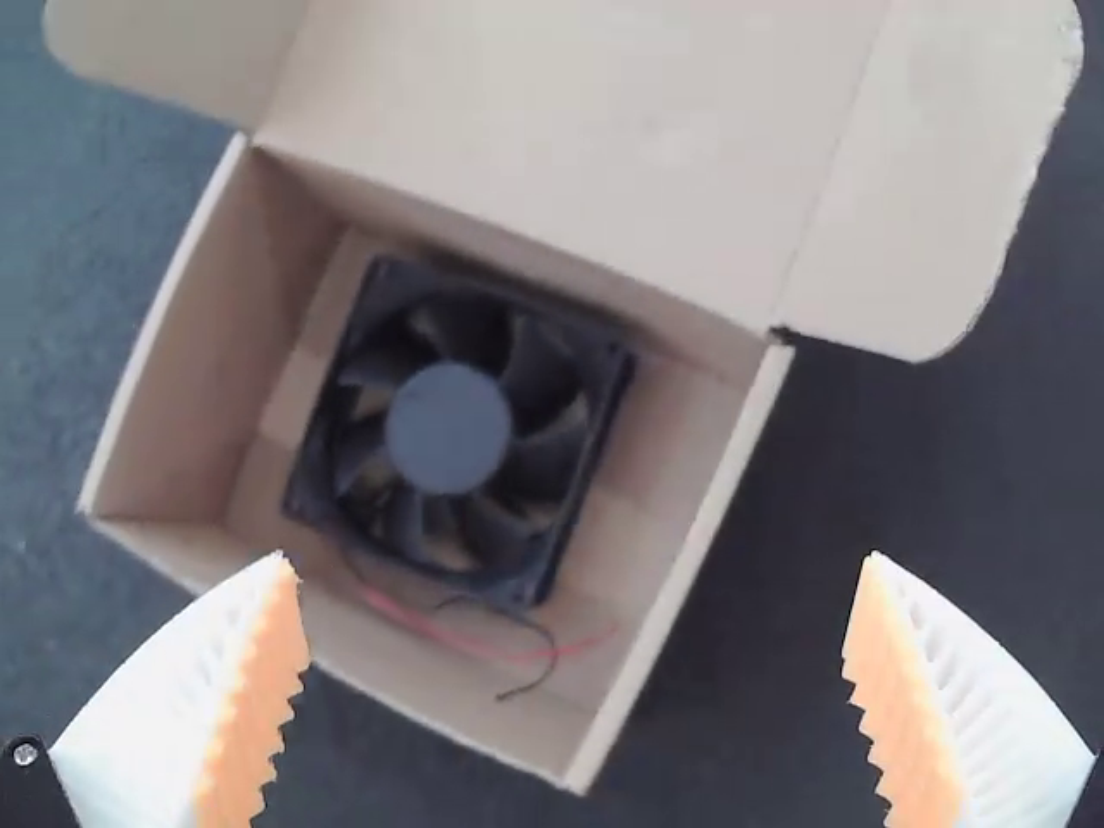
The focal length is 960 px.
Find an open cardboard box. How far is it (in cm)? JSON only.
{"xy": [173, 371], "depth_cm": 27.6}
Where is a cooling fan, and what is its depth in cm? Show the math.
Position in the image: (452, 432)
Edges: (406, 565), (511, 289)
Size in pixels = sqrt((511 - 406)**2 + (565 - 289)**2) = 295 px
Real size ~ 9.7 cm
Depth = focal length * real size / size in pixels = 960 * 9.7 / 295 = 31.6 cm
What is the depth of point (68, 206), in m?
0.37
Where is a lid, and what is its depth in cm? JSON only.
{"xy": [570, 138], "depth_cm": 24.0}
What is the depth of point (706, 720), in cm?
31.2
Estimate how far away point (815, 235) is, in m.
0.22
